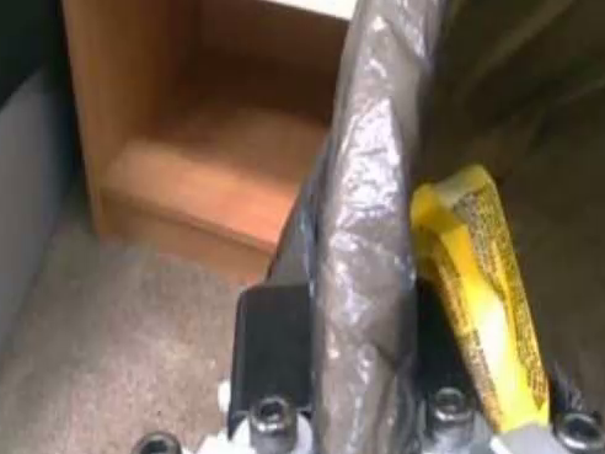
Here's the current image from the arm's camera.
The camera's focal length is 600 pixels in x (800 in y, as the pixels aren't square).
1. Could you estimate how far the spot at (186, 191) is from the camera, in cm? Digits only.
73
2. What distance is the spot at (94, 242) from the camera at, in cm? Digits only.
75
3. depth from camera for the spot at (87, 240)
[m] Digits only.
0.75
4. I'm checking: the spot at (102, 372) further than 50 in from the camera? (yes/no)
No.
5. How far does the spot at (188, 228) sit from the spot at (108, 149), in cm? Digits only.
13
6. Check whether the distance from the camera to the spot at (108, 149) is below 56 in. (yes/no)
Yes.
